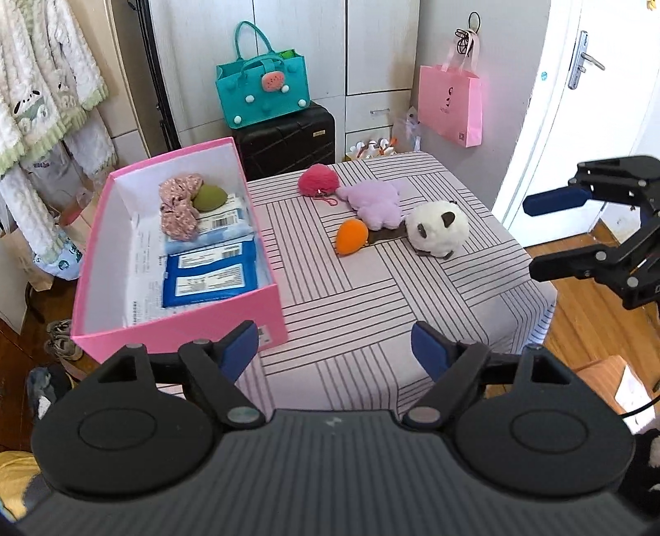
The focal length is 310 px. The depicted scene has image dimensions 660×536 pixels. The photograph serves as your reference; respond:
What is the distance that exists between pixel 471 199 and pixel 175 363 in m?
0.525

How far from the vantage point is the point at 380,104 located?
127.6 centimetres

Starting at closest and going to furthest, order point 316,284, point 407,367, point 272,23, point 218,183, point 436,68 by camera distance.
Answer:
point 407,367, point 316,284, point 218,183, point 272,23, point 436,68

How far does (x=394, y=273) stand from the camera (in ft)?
1.280

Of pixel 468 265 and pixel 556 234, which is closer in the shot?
pixel 468 265

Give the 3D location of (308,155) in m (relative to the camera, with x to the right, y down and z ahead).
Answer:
(-0.085, -0.356, 1.067)

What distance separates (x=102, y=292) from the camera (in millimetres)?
280

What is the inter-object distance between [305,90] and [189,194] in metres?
0.728

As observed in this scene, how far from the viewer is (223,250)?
38.5 centimetres

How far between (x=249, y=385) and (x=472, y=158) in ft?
3.610

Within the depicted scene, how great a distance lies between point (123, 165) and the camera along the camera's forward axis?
3.556 feet

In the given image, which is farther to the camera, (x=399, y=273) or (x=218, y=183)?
(x=218, y=183)

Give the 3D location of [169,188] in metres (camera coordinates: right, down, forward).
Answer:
(-0.228, -0.092, 0.382)

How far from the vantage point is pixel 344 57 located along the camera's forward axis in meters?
1.050

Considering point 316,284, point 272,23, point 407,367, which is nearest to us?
point 407,367

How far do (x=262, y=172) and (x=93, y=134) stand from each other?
2.343 feet

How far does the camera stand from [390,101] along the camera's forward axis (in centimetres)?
127.9

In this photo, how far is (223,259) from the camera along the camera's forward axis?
37.5cm

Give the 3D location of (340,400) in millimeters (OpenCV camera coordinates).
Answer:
(8, 146, 282)

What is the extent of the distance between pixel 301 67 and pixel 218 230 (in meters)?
0.736

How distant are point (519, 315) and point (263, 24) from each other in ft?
3.684

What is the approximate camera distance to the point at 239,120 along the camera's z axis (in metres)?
0.913

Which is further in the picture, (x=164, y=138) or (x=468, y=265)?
(x=164, y=138)
